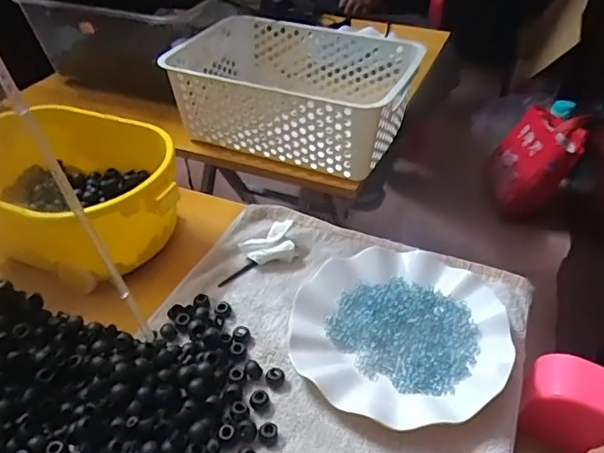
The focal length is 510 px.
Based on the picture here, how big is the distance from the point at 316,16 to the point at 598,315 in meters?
0.858

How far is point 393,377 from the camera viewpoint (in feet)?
1.391

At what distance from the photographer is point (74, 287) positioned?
499 millimetres

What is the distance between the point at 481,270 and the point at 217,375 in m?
0.284

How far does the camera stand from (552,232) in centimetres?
124.6

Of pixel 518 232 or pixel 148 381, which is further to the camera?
pixel 518 232

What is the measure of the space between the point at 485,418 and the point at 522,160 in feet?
3.437

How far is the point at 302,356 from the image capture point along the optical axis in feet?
1.357

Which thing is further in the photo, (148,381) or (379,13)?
(379,13)

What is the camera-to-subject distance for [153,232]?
496 millimetres

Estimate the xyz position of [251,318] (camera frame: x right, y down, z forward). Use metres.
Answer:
(-0.046, 0.085, 0.466)

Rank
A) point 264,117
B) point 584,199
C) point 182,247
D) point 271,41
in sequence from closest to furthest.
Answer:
point 182,247 < point 264,117 < point 271,41 < point 584,199

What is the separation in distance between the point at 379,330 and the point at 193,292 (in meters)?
0.180

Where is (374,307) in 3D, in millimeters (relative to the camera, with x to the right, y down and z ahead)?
(66, 74, 465)

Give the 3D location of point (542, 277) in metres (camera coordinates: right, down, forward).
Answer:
(0.610, 0.131, 1.286)

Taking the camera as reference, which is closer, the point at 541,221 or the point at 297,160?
the point at 297,160

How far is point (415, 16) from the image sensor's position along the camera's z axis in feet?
4.638

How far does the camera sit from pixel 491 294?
0.461 m

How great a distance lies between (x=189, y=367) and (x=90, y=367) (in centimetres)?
7.4

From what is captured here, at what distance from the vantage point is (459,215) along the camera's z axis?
1373mm

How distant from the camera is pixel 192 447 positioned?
0.354m

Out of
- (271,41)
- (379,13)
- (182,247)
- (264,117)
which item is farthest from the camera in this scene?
(379,13)

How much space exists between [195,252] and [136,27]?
35.8 centimetres
